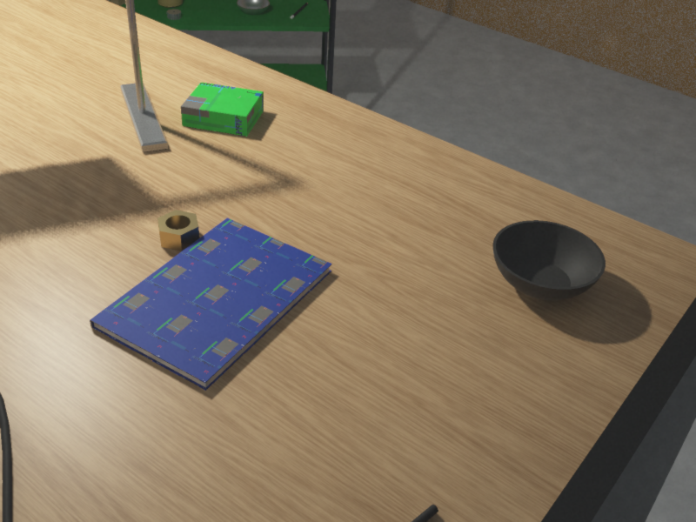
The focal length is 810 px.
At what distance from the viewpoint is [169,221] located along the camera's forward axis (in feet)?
2.687

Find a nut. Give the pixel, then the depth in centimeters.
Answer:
[178,230], 80.1 centimeters

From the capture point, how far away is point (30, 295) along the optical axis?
2.444 feet

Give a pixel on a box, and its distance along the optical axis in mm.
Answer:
(223,109), 983 mm

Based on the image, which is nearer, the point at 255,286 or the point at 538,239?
the point at 255,286

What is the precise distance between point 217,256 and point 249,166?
182 millimetres

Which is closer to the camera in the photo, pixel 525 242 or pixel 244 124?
pixel 525 242

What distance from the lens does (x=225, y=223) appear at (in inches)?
32.77

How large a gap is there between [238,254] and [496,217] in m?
0.287

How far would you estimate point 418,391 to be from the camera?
26.71 inches

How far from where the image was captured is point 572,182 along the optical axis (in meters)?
2.571

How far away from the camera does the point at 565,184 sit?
8.399 feet

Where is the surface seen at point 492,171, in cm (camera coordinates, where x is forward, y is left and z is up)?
(95.8, -17.2, 10.6)

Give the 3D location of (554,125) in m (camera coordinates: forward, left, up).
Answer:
(2.858, -0.730, 0.478)

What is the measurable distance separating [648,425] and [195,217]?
502 mm

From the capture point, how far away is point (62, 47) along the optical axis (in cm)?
115.8

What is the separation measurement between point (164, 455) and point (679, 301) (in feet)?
1.663

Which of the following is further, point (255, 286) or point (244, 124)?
point (244, 124)

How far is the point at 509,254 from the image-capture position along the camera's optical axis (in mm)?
811
